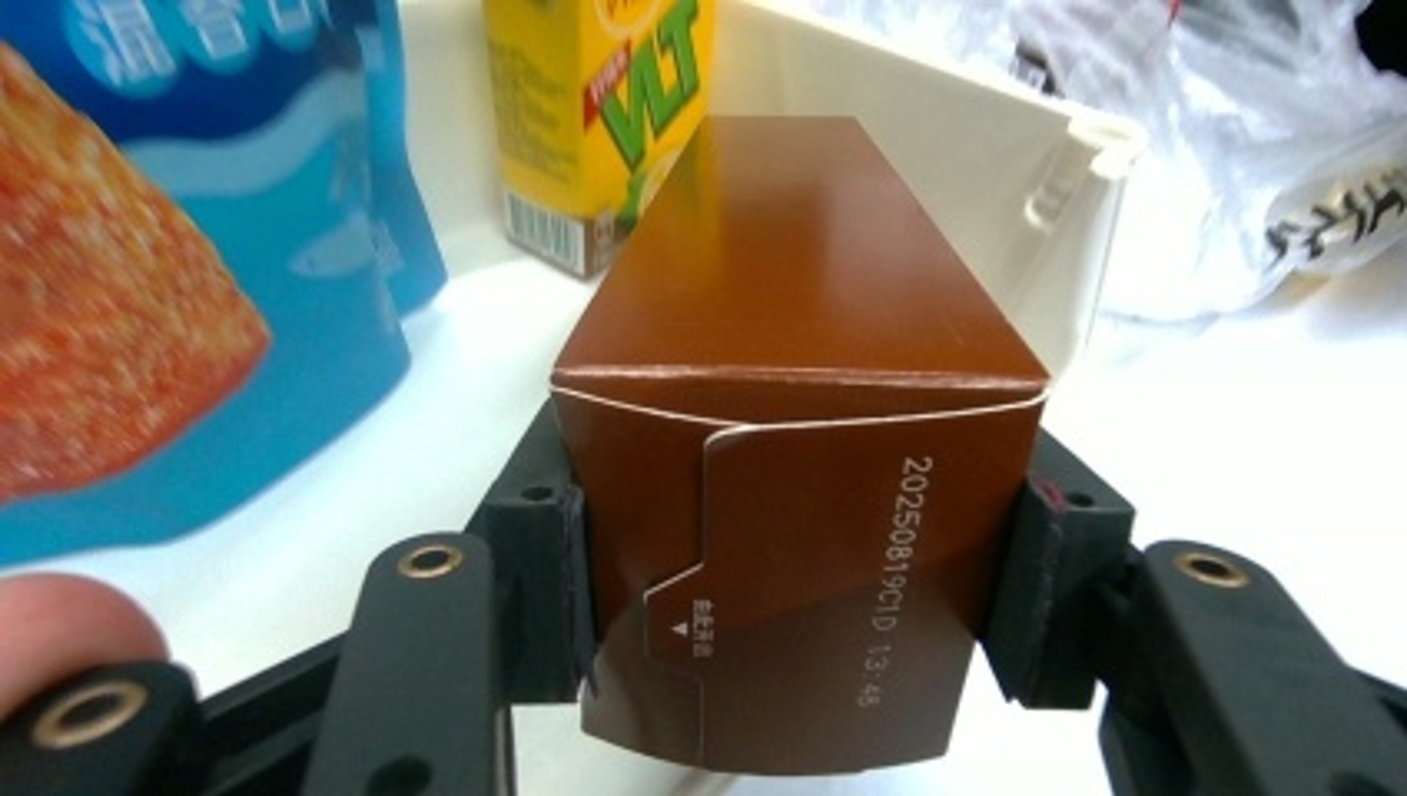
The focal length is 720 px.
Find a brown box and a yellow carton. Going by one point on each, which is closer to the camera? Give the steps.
Brown box: at (798, 376), depth ≈ 7.2 cm
Yellow carton: at (598, 61), depth ≈ 20.5 cm
Comparison: 7.2 < 20.5
Closer: brown box
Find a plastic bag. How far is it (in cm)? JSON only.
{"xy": [217, 243], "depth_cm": 13.7}
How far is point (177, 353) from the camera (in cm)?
14.0
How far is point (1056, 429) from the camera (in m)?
0.22
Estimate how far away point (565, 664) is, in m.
0.08
